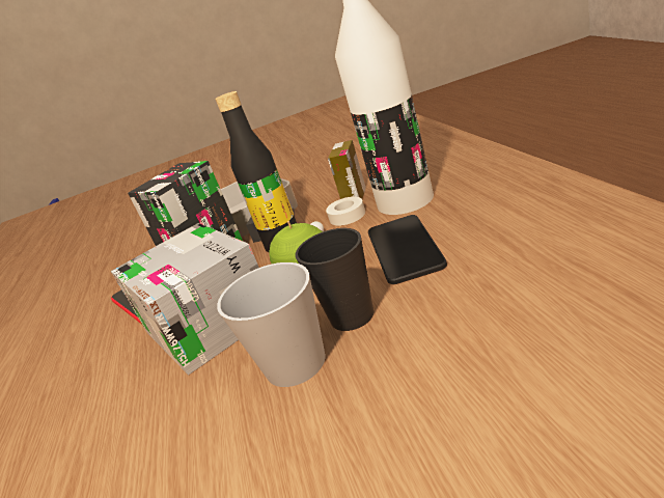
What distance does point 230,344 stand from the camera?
577 mm

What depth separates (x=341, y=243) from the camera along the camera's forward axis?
0.547 m

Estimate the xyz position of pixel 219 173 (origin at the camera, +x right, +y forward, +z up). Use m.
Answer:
(-0.273, 1.225, 0.183)

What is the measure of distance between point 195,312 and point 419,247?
0.914 feet

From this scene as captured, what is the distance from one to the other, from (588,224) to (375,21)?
35.8 cm

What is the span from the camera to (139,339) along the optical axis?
65.0 cm

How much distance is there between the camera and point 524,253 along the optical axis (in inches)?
22.22

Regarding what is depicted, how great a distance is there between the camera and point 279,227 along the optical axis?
2.407 feet

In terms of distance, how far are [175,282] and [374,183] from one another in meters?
0.336

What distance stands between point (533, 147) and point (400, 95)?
194.1 centimetres

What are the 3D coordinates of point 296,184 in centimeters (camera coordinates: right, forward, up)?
(-7.1, 99.4, 12.8)

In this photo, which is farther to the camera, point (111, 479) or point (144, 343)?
point (144, 343)

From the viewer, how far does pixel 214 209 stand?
72.6 cm

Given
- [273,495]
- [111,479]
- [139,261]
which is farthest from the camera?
[139,261]

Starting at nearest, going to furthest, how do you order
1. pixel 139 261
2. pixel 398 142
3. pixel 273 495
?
pixel 273 495 → pixel 139 261 → pixel 398 142

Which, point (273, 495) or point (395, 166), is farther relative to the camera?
point (395, 166)

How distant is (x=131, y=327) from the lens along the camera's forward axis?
68.6cm

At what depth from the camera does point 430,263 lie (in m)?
0.589

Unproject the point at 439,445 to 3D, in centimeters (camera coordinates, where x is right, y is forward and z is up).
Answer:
(8.1, 38.2, -14.9)

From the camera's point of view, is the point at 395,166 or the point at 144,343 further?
the point at 395,166

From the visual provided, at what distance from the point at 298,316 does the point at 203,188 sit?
13.09 inches

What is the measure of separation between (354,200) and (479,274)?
0.932 ft

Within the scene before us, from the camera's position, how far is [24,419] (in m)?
0.572
